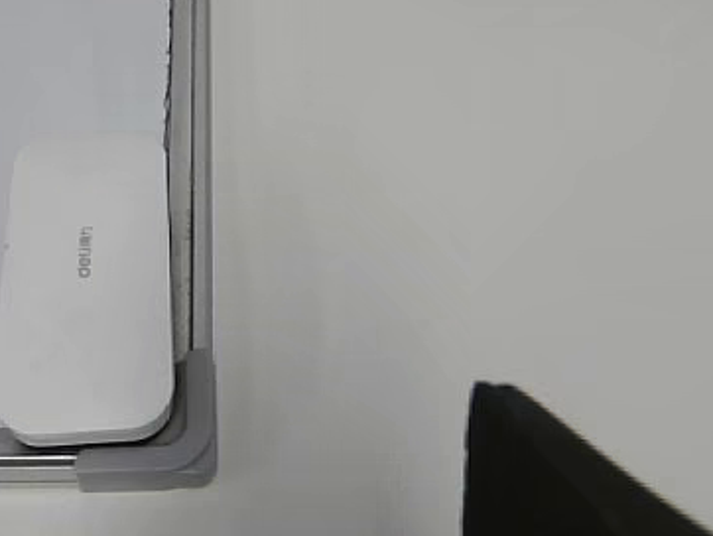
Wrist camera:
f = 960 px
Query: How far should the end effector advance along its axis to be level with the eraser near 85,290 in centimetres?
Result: Something like 22.4cm.
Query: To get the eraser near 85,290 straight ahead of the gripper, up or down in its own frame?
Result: Move down.
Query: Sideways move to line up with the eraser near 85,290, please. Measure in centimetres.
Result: My estimate is 4.4cm to the left.
